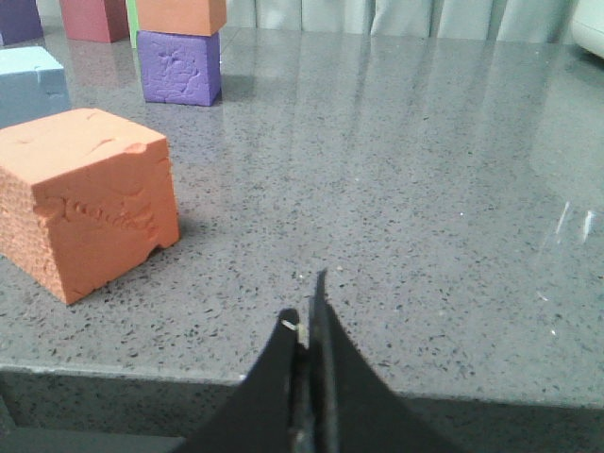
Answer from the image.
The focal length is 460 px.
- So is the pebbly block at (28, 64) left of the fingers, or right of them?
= left
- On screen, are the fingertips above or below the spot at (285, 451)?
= above
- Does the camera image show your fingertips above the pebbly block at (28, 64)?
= no
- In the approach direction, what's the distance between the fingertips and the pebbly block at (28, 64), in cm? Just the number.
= 21.4
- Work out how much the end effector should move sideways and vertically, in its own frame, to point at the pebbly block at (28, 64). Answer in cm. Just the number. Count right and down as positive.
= -17.6, -5.6
